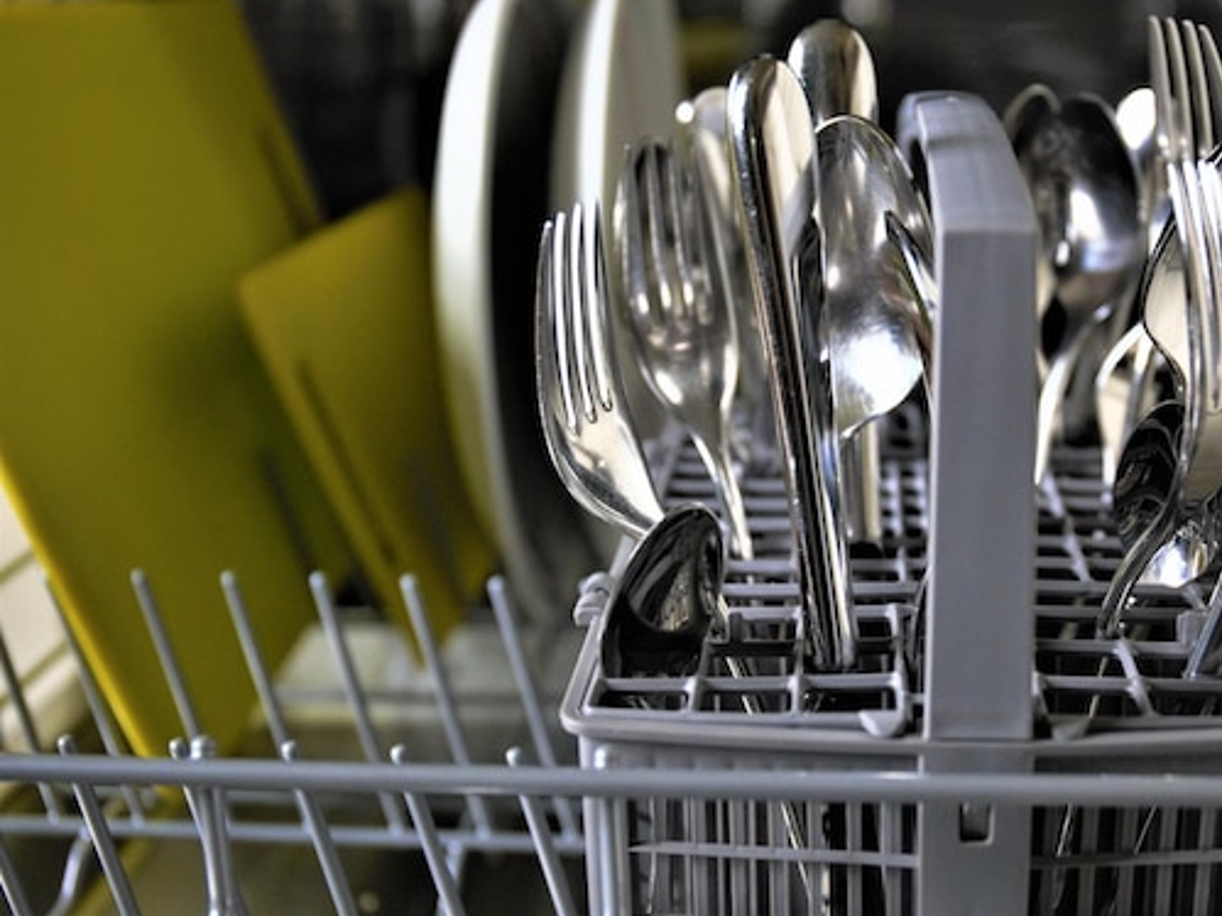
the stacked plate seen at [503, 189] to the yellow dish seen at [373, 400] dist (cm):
8
